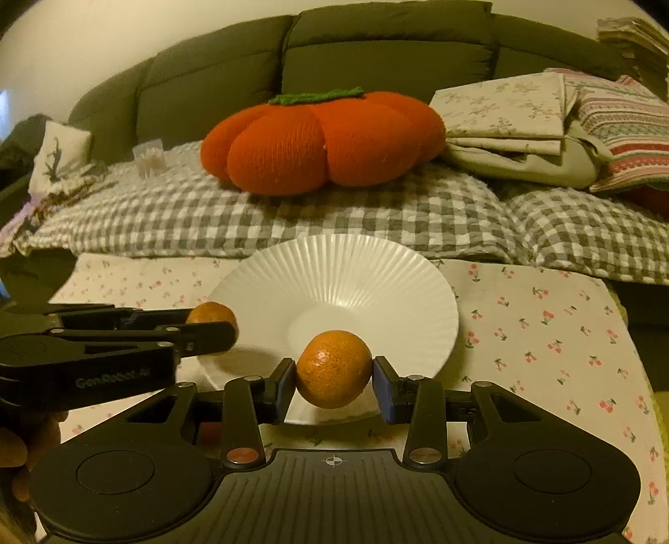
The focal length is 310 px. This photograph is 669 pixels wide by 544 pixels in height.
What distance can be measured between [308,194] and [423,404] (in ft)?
1.148

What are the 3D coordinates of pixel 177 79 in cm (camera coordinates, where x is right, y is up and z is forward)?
(-53.1, 70.6, 77.4)

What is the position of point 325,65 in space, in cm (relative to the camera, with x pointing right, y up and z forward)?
(-3.0, 60.7, 69.1)

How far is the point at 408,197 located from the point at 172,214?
331mm

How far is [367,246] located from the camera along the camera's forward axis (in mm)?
312

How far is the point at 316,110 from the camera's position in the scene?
0.344 meters

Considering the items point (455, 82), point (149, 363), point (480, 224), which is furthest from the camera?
point (455, 82)

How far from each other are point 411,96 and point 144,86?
0.952 m

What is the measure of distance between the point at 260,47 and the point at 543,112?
2.596 feet

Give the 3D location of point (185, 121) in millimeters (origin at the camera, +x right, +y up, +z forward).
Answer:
(-482, 536, 809)

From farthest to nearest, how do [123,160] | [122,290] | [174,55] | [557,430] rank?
[123,160]
[174,55]
[122,290]
[557,430]

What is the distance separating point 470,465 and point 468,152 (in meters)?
0.502

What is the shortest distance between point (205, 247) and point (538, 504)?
0.413m

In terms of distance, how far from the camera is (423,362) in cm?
20.3

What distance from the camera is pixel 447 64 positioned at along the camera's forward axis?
59.4 centimetres

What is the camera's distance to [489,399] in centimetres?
7.7

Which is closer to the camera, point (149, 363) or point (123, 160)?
point (149, 363)

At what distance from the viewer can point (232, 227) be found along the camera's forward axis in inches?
14.91

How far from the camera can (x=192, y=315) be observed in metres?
0.186

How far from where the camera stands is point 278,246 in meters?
0.325

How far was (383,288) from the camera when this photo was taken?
28.9 cm

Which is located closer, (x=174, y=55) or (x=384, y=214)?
(x=384, y=214)

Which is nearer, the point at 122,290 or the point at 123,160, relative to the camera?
the point at 122,290
